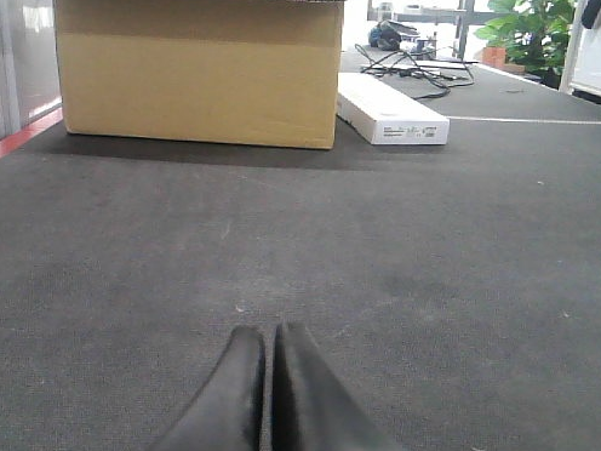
How far apart are pixel 172,70 and pixel 99,393 in real space, point to point?
=> roughly 67.4 centimeters
Pixel 295,230 is how far from the camera?
=> roughly 66.8 centimeters
Camera distance of pixel 218,86?
=> roughly 96.5 centimeters
What depth does the camera see pixel 99,393 at?
=> roughly 38.8 centimeters
Is the distance from the camera to pixel 205,146 smaller than the distance from the camera to pixel 583,438?
=> no
What distance separates pixel 218,86 from pixel 295,230?
=> roughly 39.7 centimeters
From the camera, how far is pixel 172,70?
=> roughly 95.4 centimeters
How far is pixel 583,438 away from pixel 205,146?
=> roughly 74.4 centimeters
